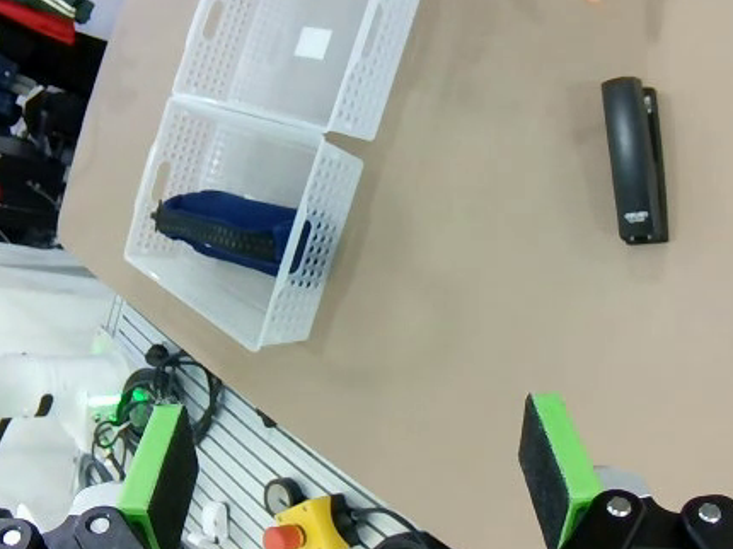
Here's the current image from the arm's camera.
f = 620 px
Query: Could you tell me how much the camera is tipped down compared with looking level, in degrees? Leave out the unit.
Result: 51
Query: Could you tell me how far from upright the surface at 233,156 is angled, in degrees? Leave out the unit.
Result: 88
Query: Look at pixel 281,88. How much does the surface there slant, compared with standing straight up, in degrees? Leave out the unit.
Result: 90
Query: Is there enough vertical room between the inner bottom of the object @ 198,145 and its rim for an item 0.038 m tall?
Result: yes
